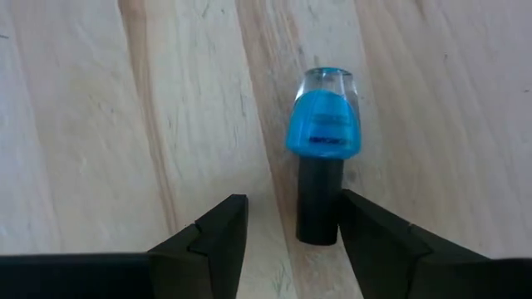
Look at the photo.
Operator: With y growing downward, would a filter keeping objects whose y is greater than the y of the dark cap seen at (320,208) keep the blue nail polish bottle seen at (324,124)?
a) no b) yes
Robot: a
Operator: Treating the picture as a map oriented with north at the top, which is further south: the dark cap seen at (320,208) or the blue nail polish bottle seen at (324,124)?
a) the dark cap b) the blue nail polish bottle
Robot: a
